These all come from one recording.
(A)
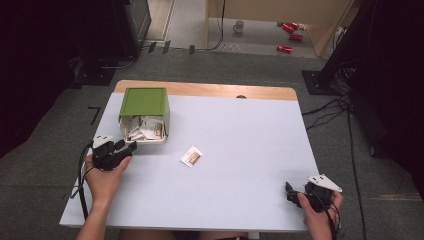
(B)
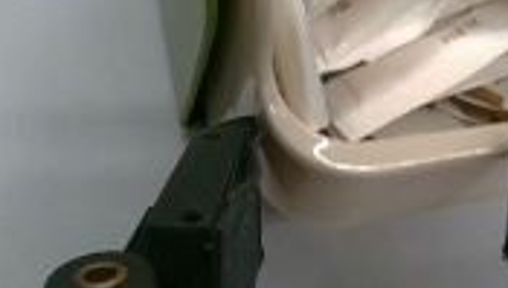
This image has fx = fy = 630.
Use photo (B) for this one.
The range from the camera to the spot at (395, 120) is 0.124m.
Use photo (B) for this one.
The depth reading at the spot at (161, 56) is 0.194m.
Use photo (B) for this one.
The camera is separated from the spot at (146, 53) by 0.195m.
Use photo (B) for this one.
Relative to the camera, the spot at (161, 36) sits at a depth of 0.200m.
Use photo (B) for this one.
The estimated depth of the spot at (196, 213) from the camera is 0.076m.
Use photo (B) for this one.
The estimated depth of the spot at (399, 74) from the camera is 0.124m.
